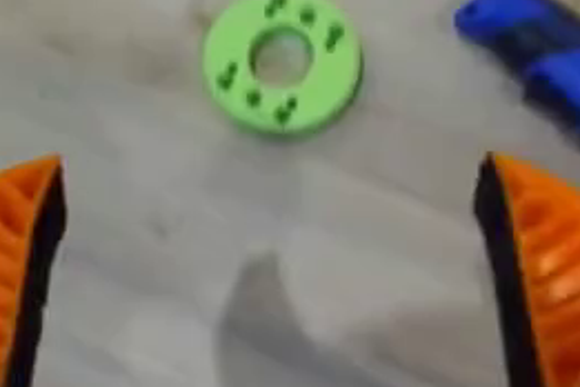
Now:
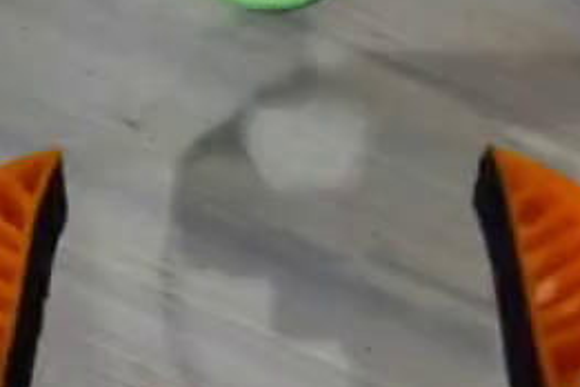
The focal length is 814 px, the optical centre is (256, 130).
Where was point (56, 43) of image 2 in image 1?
[101, 163]
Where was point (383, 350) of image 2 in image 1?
out of view
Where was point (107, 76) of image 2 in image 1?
[143, 191]
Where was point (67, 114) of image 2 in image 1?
[106, 223]
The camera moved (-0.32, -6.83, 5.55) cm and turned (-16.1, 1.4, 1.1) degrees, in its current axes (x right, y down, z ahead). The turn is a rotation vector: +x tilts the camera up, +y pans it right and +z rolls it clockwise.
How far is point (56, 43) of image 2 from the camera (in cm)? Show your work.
In image 1: (101, 163)
Lens distortion: small
Corrected for the turn = (101, 163) rotated by (16.1, -1.4, -1.1) degrees = (74, -67)
Disparity in y = -67 - 43 = -110 px
Pixels from centre = -67 - 130 = -197 px
Depth = (focal length * move down - pixels from centre * move ahead) / disparity = (814 * (-6.83) - (-197) * 5.55) / (-110) = (-5559.62 - (-1093.35)) / (-110) = -4466.27 / (-110) = 40.6 cm
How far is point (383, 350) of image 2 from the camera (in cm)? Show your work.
In image 1: out of view, so can't triangulate
Depth ~ 40.5 cm
